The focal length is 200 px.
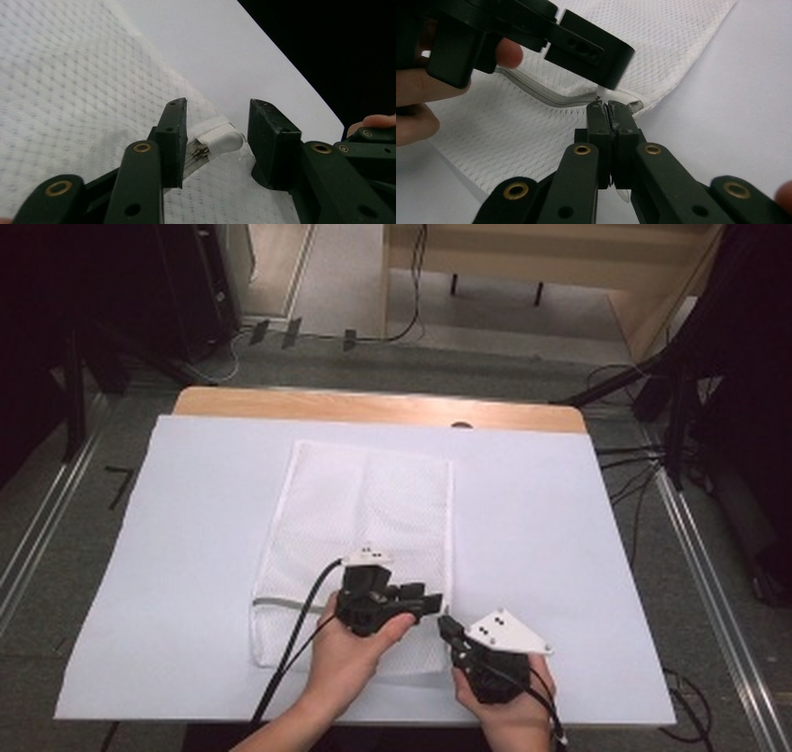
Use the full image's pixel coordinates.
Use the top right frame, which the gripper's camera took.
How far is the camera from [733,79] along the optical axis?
0.621 ft

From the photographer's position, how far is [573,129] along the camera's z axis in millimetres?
157

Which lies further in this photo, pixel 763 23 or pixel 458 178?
pixel 763 23

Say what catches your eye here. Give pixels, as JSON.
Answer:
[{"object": "mesh laundry bag", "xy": [653, 78]}]

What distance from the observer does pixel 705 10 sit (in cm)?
26.5

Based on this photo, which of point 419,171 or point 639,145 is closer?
point 639,145

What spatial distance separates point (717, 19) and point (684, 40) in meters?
0.066

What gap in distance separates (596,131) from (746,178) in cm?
12.1

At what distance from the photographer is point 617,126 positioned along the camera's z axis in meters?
0.084

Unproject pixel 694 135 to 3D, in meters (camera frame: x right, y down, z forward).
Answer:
(0.078, 0.017, 0.156)

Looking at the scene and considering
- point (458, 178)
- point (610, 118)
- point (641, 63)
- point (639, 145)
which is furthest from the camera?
point (641, 63)

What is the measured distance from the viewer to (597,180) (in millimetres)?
62

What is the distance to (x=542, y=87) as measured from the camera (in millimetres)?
184

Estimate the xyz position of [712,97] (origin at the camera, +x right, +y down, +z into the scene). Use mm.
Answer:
(106, -13, 178)

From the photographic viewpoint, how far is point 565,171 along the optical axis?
6.2 centimetres

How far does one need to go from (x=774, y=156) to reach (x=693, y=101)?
0.067 m

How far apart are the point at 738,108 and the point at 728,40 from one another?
100 mm

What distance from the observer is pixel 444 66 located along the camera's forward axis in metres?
0.097
